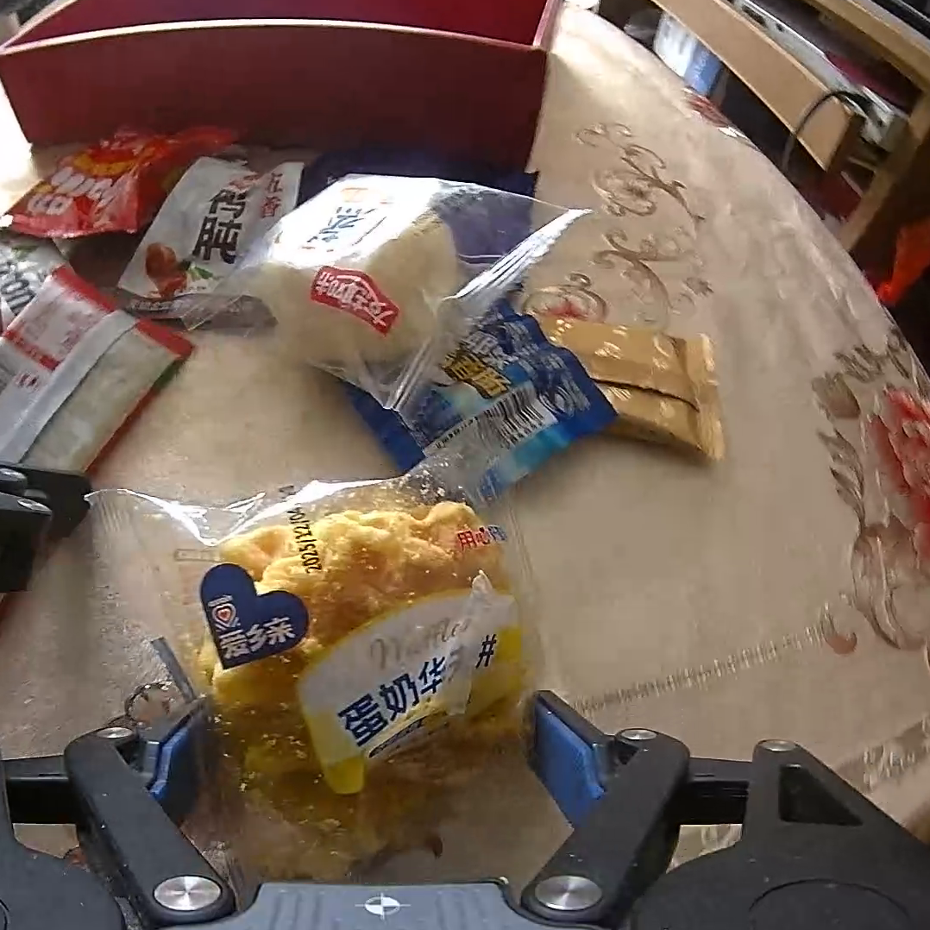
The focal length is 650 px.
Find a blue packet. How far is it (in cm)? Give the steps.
Pixel: (510, 393)
Edges: (449, 352), (525, 474)
Size in pixels = sqrt((525 - 449)^2 + (474 - 352)^2) = 144 px
Physical size: about 4.3 cm
Distance = focal length * physical size / size in pixels = 650 * 4.3 / 144 = 19.4 cm
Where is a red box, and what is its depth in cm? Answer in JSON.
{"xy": [294, 59], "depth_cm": 20.9}
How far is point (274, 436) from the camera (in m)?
0.20
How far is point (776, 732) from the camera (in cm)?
16.5
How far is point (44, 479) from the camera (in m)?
0.17
